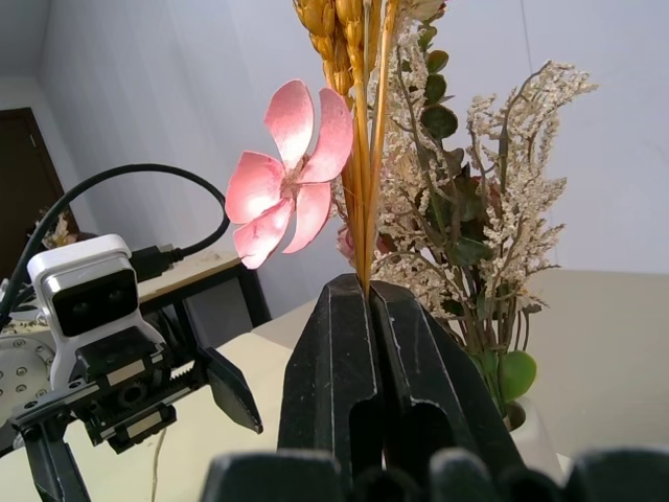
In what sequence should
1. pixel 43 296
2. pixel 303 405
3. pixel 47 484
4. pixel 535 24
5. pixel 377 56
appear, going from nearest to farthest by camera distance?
pixel 303 405 < pixel 377 56 < pixel 47 484 < pixel 43 296 < pixel 535 24

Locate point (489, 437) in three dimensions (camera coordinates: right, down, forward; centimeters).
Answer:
(2.4, 2.8, 6.1)

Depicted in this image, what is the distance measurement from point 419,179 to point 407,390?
15.6 centimetres

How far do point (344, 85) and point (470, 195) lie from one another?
0.129m

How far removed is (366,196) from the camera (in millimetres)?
101

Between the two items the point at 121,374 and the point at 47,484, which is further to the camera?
the point at 121,374

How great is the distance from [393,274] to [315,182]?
12.1 centimetres

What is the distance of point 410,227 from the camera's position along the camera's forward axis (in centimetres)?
20.9

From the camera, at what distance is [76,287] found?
0.223 meters

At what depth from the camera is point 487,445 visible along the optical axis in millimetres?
60

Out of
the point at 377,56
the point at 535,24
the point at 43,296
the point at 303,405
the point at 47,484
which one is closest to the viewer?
the point at 303,405

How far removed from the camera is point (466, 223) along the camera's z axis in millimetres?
209

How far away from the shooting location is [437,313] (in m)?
0.210

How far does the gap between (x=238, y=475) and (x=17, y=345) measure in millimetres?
280

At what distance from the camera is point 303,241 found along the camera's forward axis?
0.319 ft

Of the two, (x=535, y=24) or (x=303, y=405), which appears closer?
(x=303, y=405)

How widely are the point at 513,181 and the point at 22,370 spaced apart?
30.7 cm

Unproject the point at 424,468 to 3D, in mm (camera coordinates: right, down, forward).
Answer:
(14, 33, 61)

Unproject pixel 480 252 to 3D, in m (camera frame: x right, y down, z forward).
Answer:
(0.075, 0.001, 0.204)

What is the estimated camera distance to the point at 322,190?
0.096 metres

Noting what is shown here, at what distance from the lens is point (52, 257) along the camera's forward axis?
0.746ft

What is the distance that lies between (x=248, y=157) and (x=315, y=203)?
23 millimetres

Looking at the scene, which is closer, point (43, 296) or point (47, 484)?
point (47, 484)
